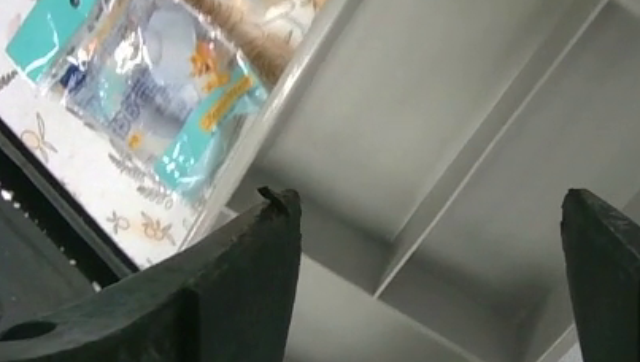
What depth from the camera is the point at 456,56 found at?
0.817 feet

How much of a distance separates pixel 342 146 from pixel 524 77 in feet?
0.258

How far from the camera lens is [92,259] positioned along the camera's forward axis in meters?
0.338

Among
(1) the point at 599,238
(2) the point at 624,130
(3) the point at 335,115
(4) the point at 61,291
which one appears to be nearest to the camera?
(1) the point at 599,238

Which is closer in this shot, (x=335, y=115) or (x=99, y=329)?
(x=99, y=329)

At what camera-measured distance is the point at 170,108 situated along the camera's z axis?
27.3 centimetres

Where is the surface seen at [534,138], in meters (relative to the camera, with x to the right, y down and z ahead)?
(0.083, -0.016, 0.256)

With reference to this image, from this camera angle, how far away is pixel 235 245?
11.2 centimetres

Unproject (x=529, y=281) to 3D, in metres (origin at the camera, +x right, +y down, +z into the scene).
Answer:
(0.088, 0.042, 0.283)

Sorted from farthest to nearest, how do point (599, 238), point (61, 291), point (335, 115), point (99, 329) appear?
point (61, 291)
point (335, 115)
point (599, 238)
point (99, 329)

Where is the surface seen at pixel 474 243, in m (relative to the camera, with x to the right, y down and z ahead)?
(0.064, 0.026, 0.282)

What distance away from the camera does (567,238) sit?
0.453 ft

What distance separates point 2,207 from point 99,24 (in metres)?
0.108

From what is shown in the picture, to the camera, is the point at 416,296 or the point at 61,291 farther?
the point at 61,291

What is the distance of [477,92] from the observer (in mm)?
253

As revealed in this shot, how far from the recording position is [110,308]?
0.090 meters

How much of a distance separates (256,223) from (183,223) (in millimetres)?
198

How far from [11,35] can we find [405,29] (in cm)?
16.1

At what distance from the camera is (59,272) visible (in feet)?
1.125

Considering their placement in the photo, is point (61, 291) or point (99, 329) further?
point (61, 291)

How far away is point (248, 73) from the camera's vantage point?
0.866 feet

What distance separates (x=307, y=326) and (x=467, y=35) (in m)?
0.152

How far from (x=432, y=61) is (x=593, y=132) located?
6.7 centimetres
